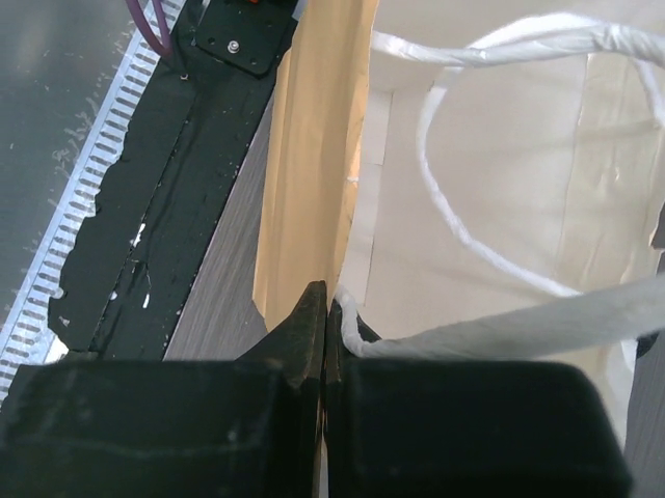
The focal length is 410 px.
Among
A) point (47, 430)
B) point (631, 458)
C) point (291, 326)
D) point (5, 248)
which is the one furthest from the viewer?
point (631, 458)

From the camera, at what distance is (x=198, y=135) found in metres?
0.371

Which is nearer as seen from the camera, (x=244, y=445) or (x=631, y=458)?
(x=244, y=445)

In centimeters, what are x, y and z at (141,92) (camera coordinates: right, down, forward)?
(-17.1, -13.9, 35.9)

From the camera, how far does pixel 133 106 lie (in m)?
0.357

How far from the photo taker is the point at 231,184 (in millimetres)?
380

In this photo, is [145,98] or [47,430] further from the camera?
[145,98]

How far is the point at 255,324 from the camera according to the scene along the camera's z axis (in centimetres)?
38.5

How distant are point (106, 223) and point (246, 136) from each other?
0.146 meters

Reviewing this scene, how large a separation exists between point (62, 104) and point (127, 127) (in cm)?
5.4

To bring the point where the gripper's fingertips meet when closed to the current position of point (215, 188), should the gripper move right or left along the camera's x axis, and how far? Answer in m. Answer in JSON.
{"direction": "left", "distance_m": 0.107}

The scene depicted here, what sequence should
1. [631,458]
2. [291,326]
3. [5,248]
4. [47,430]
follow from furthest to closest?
[631,458] > [5,248] > [291,326] > [47,430]

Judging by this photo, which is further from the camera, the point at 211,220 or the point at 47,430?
the point at 211,220

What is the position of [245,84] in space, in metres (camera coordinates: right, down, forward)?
(-0.083, -0.154, 0.381)

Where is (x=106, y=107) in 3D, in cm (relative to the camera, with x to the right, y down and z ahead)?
(-19.9, -12.4, 35.3)

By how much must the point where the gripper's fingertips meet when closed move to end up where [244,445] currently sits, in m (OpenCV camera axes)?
(-0.004, -0.002, -0.117)

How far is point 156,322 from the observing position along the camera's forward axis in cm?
36.5

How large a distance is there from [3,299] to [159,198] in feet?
0.494

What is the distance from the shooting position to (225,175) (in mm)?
378

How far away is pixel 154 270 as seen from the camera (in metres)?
0.364

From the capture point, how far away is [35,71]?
34.1cm

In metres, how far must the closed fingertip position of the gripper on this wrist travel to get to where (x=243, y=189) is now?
0.257

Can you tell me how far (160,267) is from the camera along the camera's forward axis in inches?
14.36

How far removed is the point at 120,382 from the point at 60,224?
1.251ft

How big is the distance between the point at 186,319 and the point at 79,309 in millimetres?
88

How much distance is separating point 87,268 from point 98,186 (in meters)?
0.072

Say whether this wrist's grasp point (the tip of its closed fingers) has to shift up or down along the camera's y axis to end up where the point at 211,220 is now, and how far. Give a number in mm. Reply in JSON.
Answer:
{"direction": "up", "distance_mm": 44}
